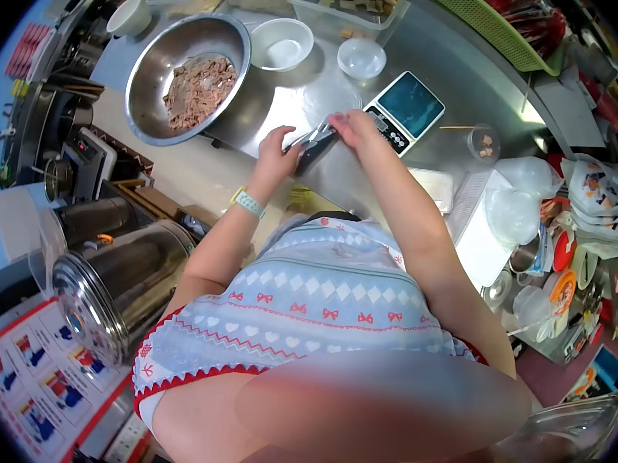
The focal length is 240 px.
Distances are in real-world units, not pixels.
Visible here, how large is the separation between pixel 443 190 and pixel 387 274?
39.1 centimetres

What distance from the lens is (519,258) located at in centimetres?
51.8

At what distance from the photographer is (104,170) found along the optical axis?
1.02m

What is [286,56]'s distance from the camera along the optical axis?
509mm

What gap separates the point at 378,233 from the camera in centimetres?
48.9

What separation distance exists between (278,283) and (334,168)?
386 millimetres

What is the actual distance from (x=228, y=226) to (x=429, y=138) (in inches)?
20.81

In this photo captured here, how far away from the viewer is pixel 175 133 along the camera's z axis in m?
0.55

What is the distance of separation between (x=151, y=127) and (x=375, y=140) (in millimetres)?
579

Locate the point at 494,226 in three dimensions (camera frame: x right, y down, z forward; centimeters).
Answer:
(43.2, -1.2, 43.1)

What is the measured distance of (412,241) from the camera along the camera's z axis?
1.117ft

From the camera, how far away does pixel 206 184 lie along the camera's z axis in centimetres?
154.8

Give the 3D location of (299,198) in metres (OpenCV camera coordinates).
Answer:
(-0.055, -0.185, 1.323)

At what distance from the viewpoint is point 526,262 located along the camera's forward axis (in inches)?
19.96

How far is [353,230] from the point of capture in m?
0.48

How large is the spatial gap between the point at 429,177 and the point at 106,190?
5.208 feet

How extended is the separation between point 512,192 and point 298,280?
0.51m

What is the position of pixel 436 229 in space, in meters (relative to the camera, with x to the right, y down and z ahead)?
(0.198, -0.003, 0.333)
